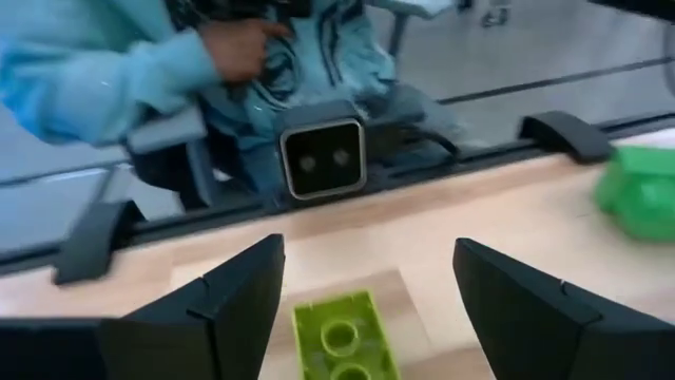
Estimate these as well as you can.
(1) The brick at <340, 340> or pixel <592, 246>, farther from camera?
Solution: pixel <592, 246>
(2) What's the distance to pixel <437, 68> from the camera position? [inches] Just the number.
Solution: 74.8
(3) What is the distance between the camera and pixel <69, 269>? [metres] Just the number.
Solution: 0.176
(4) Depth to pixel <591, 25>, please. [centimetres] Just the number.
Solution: 222.6
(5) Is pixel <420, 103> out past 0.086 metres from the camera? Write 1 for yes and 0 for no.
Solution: 1
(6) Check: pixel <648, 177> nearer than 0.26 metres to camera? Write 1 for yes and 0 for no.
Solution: 1
